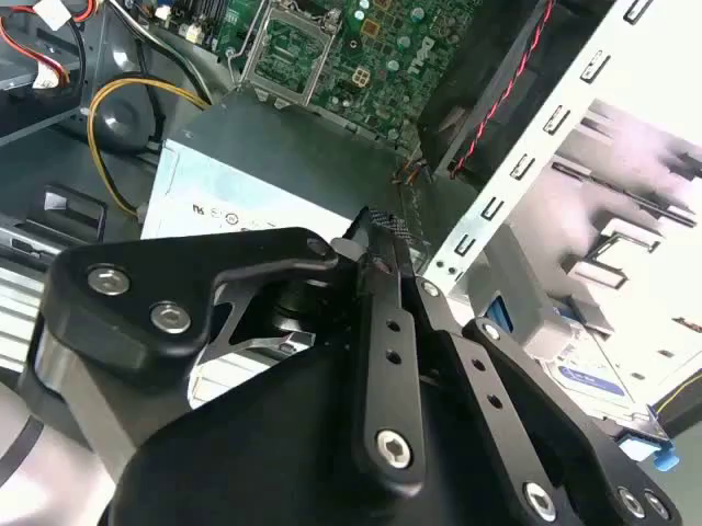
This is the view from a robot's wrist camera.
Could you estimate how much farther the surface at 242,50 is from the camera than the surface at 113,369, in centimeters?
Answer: 23.0
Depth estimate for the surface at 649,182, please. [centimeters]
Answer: 35.4
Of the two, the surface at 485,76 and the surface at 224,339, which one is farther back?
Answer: surface at 485,76
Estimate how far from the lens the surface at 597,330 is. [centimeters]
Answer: 39.8
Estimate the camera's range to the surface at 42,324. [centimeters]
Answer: 7.3
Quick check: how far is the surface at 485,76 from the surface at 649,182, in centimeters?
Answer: 24.4
